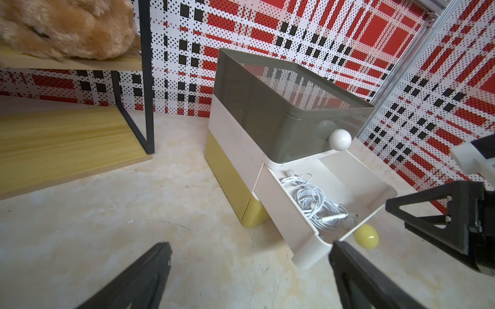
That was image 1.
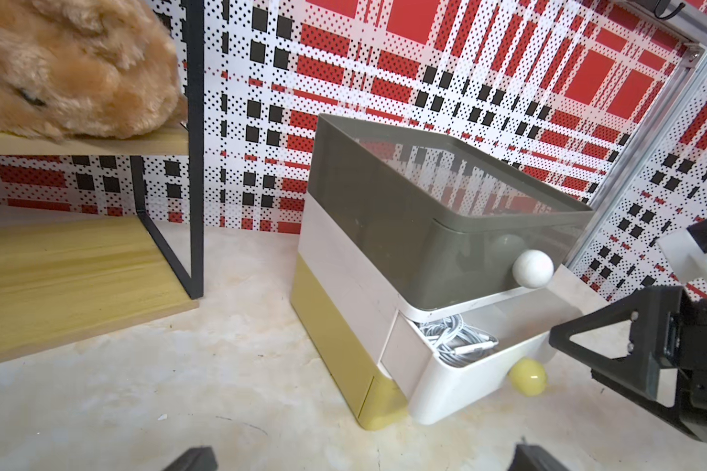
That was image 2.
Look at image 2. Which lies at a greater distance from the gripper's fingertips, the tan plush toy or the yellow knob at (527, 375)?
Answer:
the tan plush toy
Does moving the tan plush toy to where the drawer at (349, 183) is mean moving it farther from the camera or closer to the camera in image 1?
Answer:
farther
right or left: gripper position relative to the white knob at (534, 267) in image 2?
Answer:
left
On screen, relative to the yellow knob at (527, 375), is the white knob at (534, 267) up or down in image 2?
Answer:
up
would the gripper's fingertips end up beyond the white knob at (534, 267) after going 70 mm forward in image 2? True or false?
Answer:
false
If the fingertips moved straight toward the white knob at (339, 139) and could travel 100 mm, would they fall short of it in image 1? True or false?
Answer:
true
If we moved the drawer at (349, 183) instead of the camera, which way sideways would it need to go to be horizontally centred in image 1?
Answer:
left
